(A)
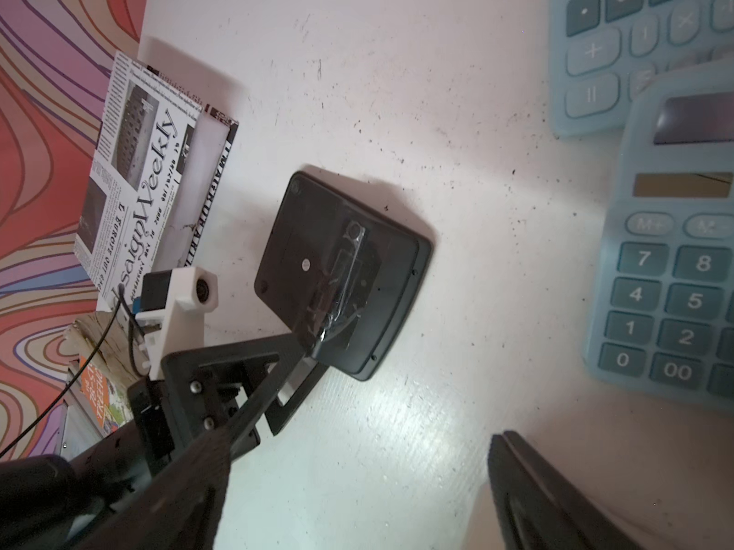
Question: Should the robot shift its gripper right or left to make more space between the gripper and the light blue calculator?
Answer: left

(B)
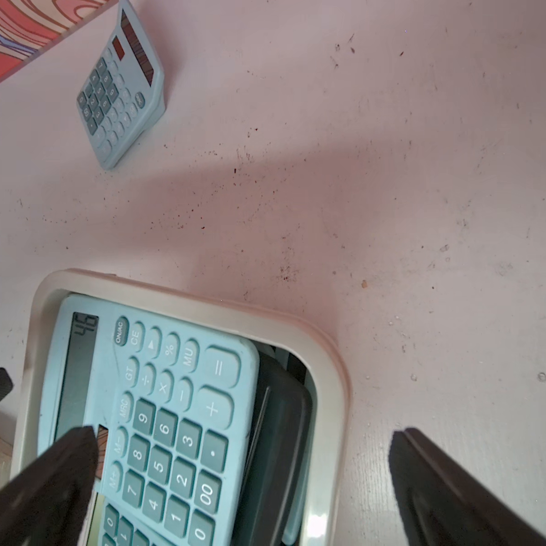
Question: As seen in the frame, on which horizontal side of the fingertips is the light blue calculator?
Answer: left

